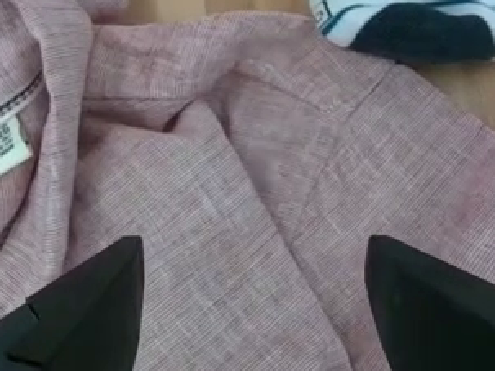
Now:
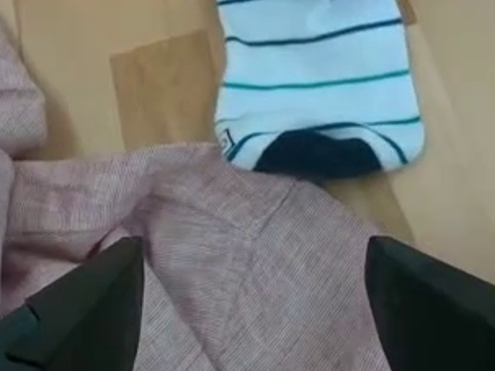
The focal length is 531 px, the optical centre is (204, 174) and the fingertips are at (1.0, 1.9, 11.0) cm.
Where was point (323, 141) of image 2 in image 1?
[436, 16]
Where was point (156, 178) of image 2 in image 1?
[242, 49]
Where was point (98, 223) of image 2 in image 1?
[180, 90]
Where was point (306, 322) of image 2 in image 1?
[389, 214]
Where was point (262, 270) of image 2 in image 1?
[346, 157]
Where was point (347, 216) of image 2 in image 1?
[446, 106]
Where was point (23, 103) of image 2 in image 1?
out of view
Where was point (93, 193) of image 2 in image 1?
[177, 59]
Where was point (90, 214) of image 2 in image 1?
[172, 81]
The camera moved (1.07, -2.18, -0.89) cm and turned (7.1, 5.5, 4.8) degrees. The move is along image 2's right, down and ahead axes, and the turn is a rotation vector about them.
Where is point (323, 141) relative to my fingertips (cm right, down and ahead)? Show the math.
Match in image 1: (436, 16)
Lens distortion: small
With the camera's turn undone = (436, 16) rotated by (-7.1, -5.5, -4.8) degrees = (361, 74)
Parallax in y = 74 - 141 = -67 px
Pixels from centre = 74 - 174 = -100 px
Depth = (focal length · move down - pixels from centre · move ahead) / parallax = (531 · (-2.18) - (-100) · (-0.89)) / (-67) = (-1157.58 - 89) / (-67) = -1246.58 / (-67) = 18.6 cm
Right of the camera = (x - centre x) · depth / focal length = (323 - 204) · 18.6 / 531 = 4.2 cm
Down from the camera = (y - centre y) · depth / focal length = (141 - 174) · 18.6 / 531 = -1.2 cm
From the fingertips = (right, down, depth) - fingertips = (4.2, -1.2, 18.6) - (1.0, 1.9, 11.0) = (3.2, -3.1, 7.6) cm
Between the fingers? no
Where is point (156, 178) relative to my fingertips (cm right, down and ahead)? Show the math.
Match in image 1: (242, 49)
Lens distortion: small
With the camera's turn undone = (242, 49) rotated by (-7.1, -5.5, -4.8) degrees = (183, 116)
Parallax in y = 116 - 178 = -62 px
Pixels from centre = 116 - 174 = -58 px
Depth = (focal length · move down - pixels from centre · move ahead) / parallax = (531 · (-2.18) - (-58) · (-0.89)) / (-62) = (-1157.58 - 51.62) / (-62) = -1209.2 / (-62) = 19.5 cm
Right of the camera = (x - centre x) · depth / focal length = (156 - 204) · 19.5 / 531 = -1.8 cm
Down from the camera = (y - centre y) · depth / focal length = (178 - 174) · 19.5 / 531 = 0.1 cm
From the fingertips = (right, down, depth) - fingertips = (-1.8, 0.1, 19.5) - (1.0, 1.9, 11.0) = (-2.8, -1.8, 8.5) cm
Between the fingers? no
